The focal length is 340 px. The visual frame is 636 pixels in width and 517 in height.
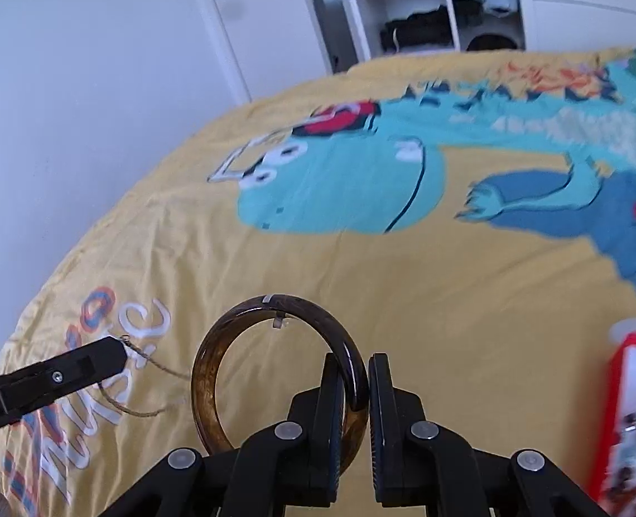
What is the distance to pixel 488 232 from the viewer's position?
315mm

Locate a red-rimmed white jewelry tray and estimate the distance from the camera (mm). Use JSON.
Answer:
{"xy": [621, 431], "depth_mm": 138}

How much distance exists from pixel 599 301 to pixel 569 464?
0.140 m

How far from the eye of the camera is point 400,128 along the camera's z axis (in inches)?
21.76

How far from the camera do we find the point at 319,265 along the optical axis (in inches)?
14.17

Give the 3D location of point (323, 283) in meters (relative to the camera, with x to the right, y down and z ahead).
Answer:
(0.006, 0.025, 0.340)

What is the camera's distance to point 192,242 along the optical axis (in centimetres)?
48.9

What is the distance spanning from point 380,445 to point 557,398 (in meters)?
0.189

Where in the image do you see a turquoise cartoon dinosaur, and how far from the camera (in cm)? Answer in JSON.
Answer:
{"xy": [347, 185], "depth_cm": 46.4}

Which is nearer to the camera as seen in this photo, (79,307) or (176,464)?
(176,464)

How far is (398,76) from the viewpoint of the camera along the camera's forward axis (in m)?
0.799

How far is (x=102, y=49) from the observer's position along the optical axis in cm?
128.0

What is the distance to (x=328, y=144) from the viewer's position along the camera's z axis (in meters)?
0.592

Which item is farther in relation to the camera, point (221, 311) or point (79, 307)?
point (79, 307)

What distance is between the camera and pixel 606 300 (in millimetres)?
210

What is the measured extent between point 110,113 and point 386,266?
5.715ft

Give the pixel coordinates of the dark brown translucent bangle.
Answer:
(280, 381)

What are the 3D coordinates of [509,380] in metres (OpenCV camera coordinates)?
(0.135, 0.086, 0.207)

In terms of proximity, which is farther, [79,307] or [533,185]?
[79,307]

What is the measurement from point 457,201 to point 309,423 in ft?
1.128
